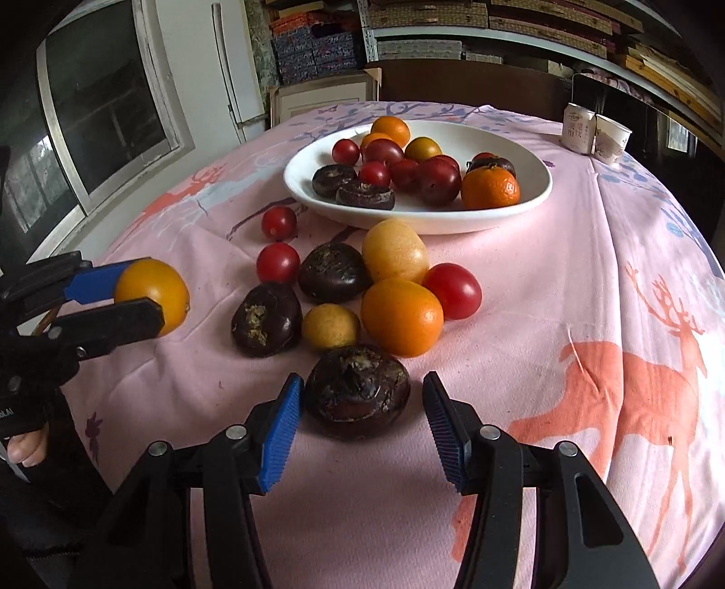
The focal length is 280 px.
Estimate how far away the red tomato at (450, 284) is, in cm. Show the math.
True size ≈ 3.2 cm
Opposite edges: (437, 264), (471, 315)
Size in pixels = √((471 - 437)² + (315 - 264)²) = 61 px
Distance = focal length · true size / size in pixels = 280 · 3.2 / 61 = 14.7 cm
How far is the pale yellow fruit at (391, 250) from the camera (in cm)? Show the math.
True size ≈ 3.6 cm
Opposite edges: (361, 250), (427, 252)
Size in pixels = √((427 - 361)² + (252 - 250)²) = 66 px
Distance = focal length · true size / size in pixels = 280 · 3.6 / 66 = 15.3 cm
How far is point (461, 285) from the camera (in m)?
0.134
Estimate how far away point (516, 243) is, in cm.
18.5
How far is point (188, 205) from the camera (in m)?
0.314
